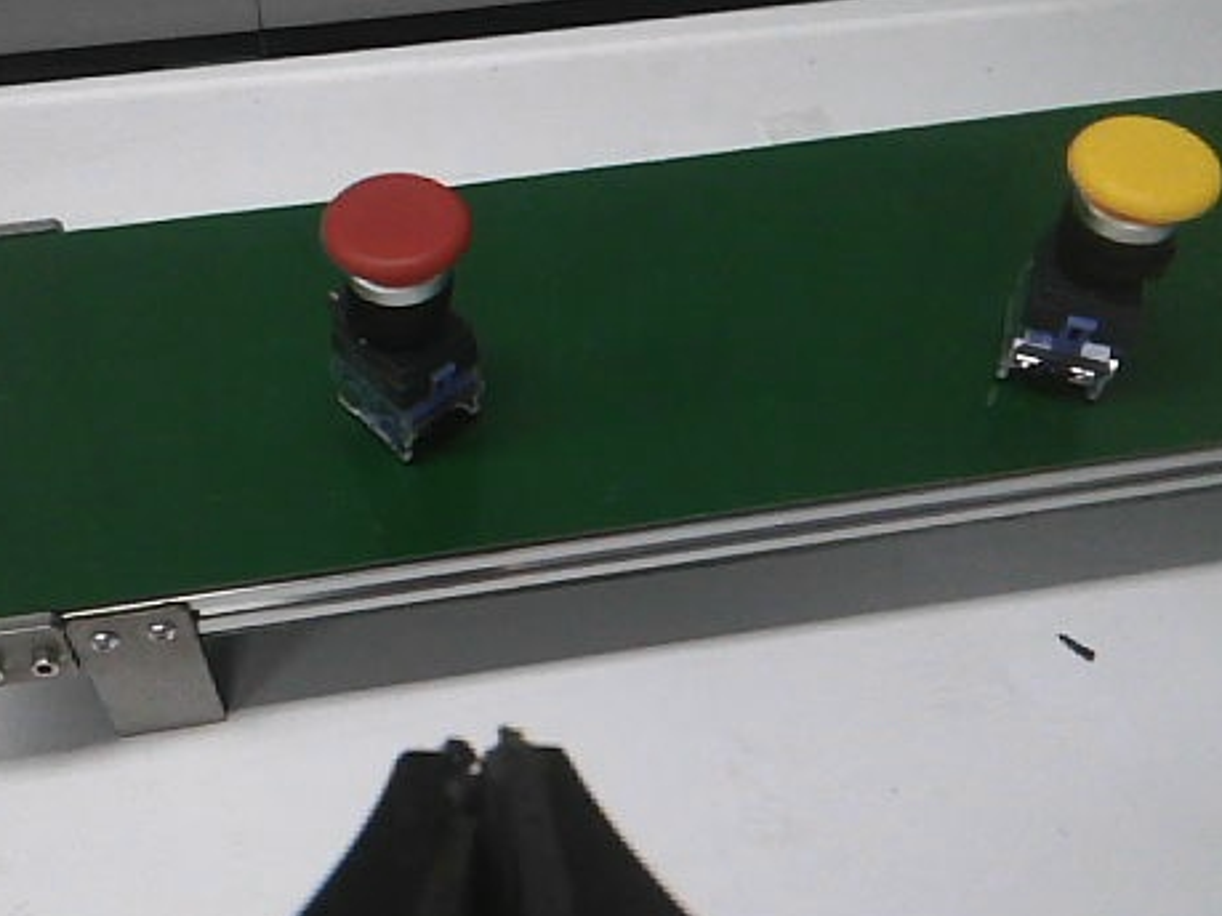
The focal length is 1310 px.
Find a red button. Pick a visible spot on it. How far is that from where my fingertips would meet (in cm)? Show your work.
Where the fingertips would meet: pixel (474, 912), depth ≈ 11.6 cm
Red button: pixel (398, 227), depth ≈ 33.8 cm
Ahead = object depth - fingertip depth = 33.8 - 11.6 = 22.2 cm
Right of the fingertips ≈ -2.0 cm
Down from the fingertips ≈ -11.3 cm
Straight-line distance = sqrt(ahead^2 + right^2 + down^2) = sqrt(22.2^2 + (-2.0)^2 + (-11.3)^2) = 25.0 cm
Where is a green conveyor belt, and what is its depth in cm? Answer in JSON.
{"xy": [59, 422], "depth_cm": 39.5}
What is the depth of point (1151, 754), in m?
0.415
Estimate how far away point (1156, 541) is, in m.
0.461
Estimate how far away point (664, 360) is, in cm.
40.9
